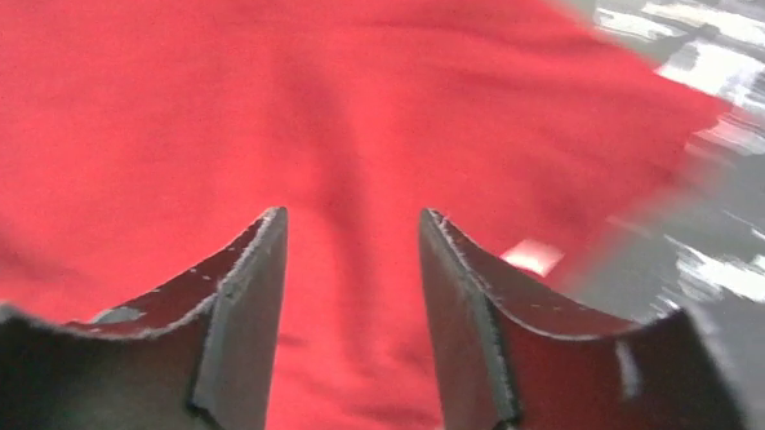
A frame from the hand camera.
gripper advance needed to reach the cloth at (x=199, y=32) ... 17 centimetres
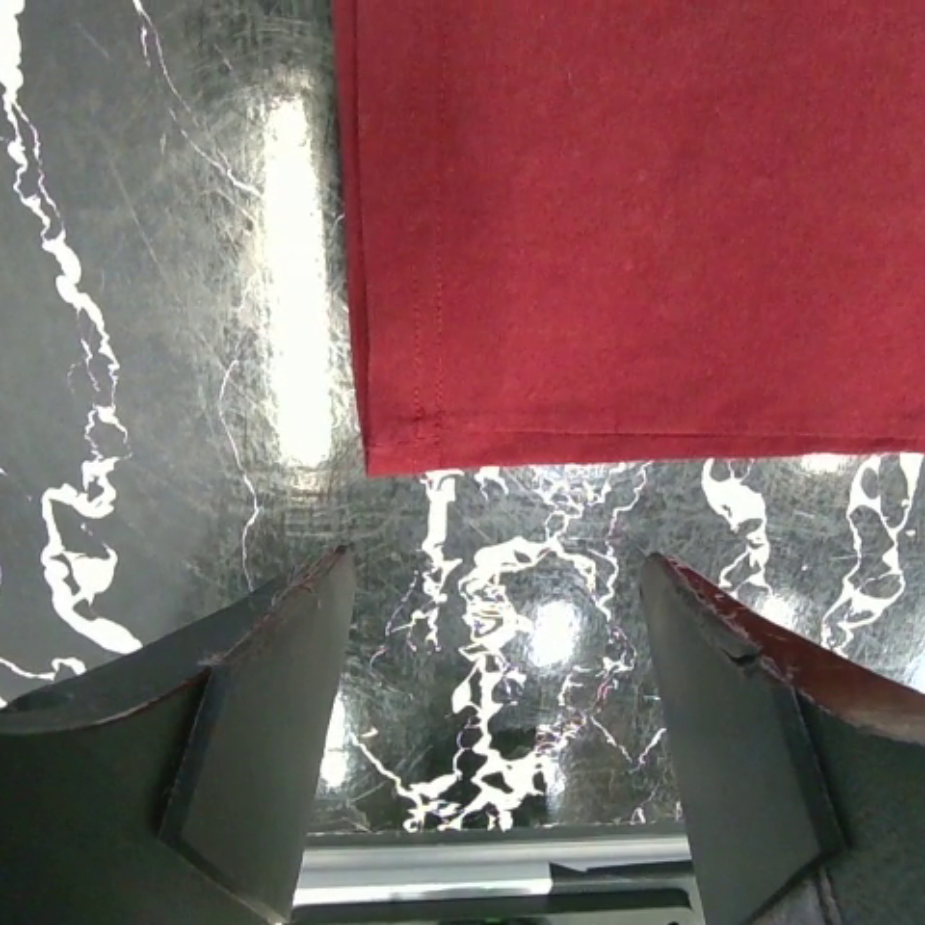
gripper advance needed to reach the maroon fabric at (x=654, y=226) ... 10 centimetres
